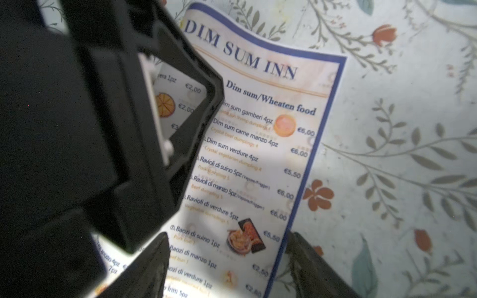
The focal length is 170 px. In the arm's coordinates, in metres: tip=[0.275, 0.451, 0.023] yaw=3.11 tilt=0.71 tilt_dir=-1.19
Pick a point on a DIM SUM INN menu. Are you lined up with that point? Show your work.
DIM SUM INN menu: pixel (231, 224)
Going straight down, the gripper lands at: (237, 235)
Offset right in the image ≈ -0.004 m
Offset up in the image ≈ 0.006 m
Image right, in the arm's axes = (cos(yaw), sin(yaw)) = (cos(3.11), sin(3.11)) = (-1.000, 0.032)
Image up, in the arm's axes = (-sin(yaw), cos(yaw)) = (-0.032, -1.000)
Move = offset right * image right + offset up * image up = -0.004 * (-1.000, 0.032) + 0.006 * (-0.032, -1.000) = (0.004, -0.006) m
Goal = tip + move = (0.275, 0.451) + (0.004, -0.006) = (0.279, 0.445) m
Length of the move = sqrt(0.004^2 + (-0.006)^2) = 0.007 m
Lined up (within 0.02 m)? 0.007 < 0.02, so yes
